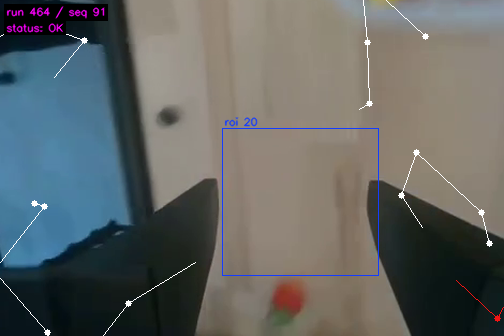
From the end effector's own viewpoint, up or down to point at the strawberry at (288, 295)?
down
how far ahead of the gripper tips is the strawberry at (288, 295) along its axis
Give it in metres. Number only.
0.12
